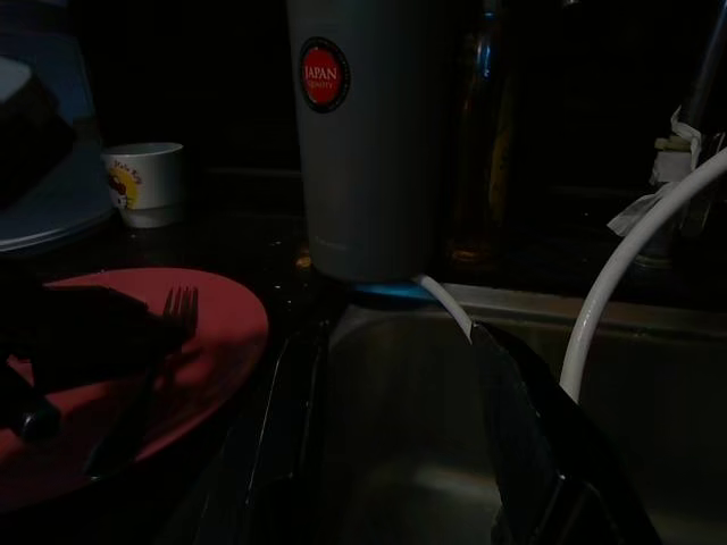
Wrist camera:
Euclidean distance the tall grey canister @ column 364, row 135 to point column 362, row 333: 15cm.
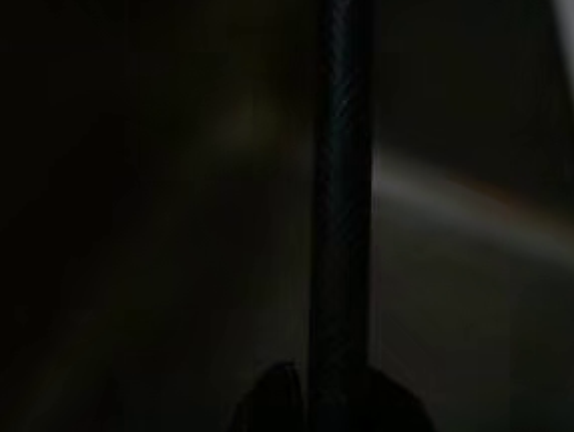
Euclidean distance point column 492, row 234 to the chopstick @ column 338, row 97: 26cm.
